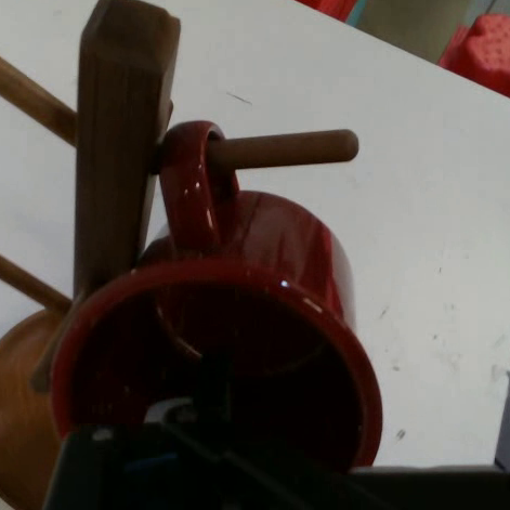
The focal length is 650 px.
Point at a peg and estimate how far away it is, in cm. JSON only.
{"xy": [280, 149], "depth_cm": 18.5}
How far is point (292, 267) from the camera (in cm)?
18.5
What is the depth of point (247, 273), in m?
0.176
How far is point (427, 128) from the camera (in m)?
0.632
